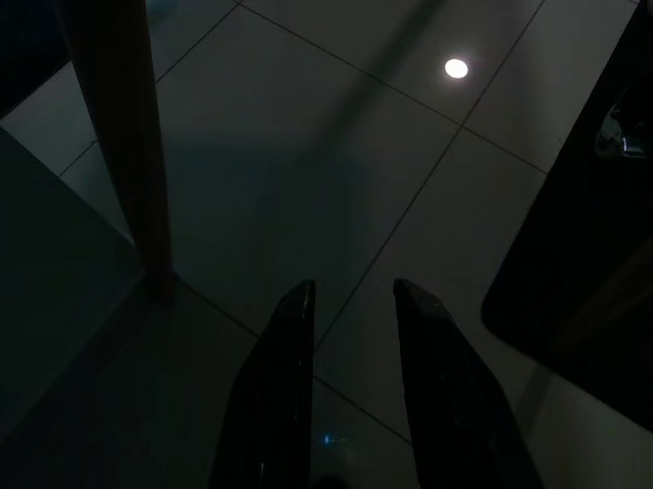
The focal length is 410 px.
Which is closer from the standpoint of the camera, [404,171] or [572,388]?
[572,388]

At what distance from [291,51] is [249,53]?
0.09 metres

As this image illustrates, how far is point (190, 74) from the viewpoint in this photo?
84.1cm

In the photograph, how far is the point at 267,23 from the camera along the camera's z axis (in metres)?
0.89

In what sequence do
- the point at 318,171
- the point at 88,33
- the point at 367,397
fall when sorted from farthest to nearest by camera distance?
the point at 318,171 → the point at 367,397 → the point at 88,33

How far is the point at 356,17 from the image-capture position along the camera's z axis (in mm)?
901

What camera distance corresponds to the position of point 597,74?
0.88m

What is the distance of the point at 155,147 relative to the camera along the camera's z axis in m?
0.35

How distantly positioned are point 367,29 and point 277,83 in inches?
9.61

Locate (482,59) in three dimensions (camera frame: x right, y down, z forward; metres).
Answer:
(0.333, -0.406, 0.880)

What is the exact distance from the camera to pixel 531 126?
837mm

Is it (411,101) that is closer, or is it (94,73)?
(94,73)

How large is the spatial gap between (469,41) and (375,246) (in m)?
0.53

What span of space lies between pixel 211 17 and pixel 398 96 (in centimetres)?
44.9

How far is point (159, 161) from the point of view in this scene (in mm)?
377

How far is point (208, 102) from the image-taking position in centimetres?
82.7

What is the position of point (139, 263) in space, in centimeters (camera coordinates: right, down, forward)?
(-29.4, 2.9, 62.1)

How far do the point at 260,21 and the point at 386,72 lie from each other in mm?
302

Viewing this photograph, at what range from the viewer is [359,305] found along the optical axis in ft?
2.35

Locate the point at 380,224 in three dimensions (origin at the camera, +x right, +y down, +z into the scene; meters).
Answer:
(0.096, -0.038, 0.772)

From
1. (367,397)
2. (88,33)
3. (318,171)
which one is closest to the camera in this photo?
(88,33)

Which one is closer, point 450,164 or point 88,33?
point 88,33

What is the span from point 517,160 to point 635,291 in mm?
434
